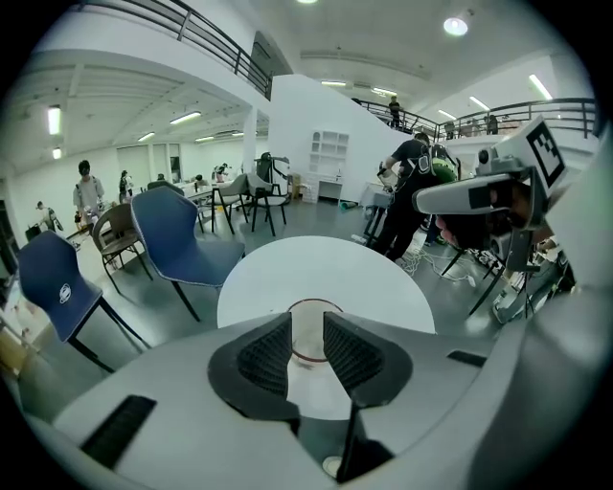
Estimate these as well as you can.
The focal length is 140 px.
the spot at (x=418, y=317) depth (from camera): 31 centimetres
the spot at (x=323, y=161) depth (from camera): 417 centimetres
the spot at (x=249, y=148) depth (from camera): 343 centimetres
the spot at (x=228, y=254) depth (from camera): 87 centimetres
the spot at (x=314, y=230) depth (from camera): 256 centimetres
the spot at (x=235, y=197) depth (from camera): 217 centimetres
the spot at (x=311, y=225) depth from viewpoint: 274 centimetres
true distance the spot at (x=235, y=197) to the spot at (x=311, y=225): 144 centimetres
